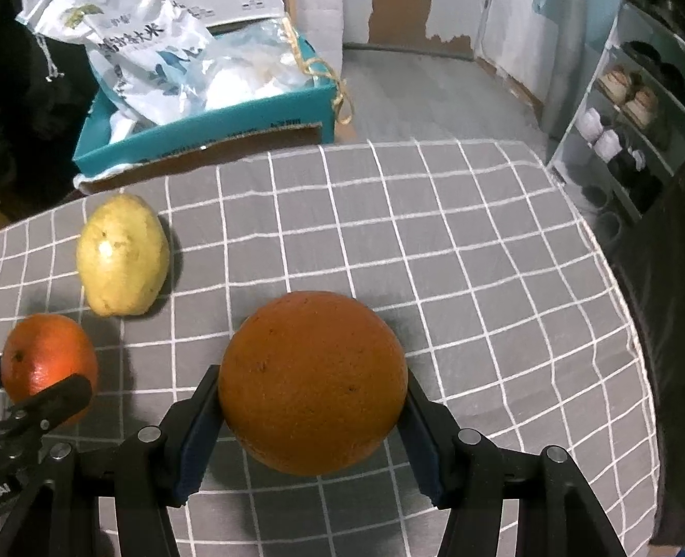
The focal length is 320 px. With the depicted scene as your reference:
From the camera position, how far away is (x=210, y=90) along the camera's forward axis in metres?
0.338

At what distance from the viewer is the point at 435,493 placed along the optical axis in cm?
6.2

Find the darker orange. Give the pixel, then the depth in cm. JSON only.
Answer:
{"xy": [312, 382], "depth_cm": 7.8}

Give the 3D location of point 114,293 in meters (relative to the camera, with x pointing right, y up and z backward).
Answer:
(-0.127, -0.007, -0.147)

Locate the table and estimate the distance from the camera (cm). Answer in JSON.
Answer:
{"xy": [478, 279], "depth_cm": 21.1}

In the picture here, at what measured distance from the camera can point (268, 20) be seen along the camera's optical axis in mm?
267

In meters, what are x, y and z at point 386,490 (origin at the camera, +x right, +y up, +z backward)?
(0.027, -0.116, -0.148)

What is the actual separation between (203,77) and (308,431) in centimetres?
43.4

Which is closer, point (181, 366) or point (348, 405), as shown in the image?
point (348, 405)

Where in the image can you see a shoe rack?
[633, 112]

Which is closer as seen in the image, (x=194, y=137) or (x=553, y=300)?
(x=553, y=300)

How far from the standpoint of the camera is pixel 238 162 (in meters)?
0.220

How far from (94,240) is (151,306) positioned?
0.066 m

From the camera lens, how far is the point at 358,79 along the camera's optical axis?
1055 millimetres

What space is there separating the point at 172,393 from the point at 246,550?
10.6 centimetres

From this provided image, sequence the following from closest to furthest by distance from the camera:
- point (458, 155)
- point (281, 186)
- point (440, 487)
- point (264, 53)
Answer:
point (440, 487)
point (281, 186)
point (458, 155)
point (264, 53)

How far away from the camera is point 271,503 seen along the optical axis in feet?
0.463

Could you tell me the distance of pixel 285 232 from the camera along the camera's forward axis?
0.709 ft

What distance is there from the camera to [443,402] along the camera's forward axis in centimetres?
17.4
